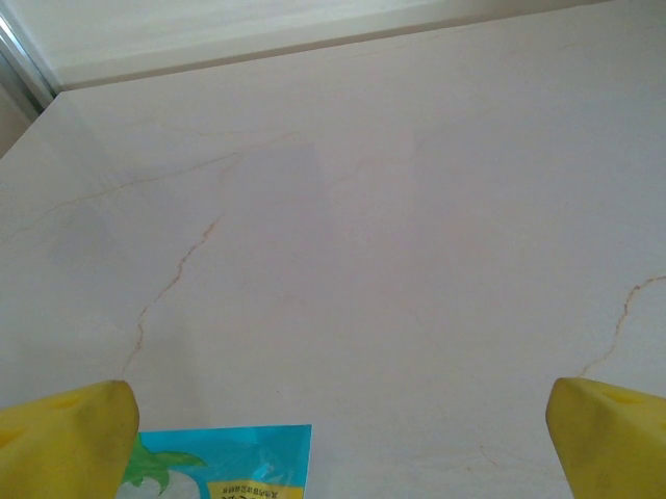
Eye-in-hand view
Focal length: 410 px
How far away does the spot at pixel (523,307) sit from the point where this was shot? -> I'd say 172 millimetres.
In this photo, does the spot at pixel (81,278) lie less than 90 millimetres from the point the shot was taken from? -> No.
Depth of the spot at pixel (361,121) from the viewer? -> The spot at pixel (361,121) sits about 288 millimetres away.
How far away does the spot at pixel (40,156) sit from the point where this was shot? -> Roughly 328 millimetres from the viewpoint.
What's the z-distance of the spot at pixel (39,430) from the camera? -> Approximately 71 millimetres.
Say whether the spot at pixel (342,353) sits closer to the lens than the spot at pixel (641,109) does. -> Yes.
